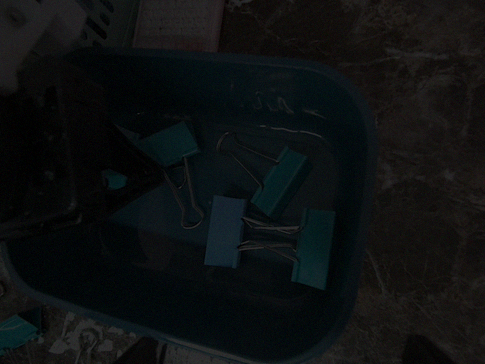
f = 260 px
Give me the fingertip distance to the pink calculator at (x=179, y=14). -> 10.3 in
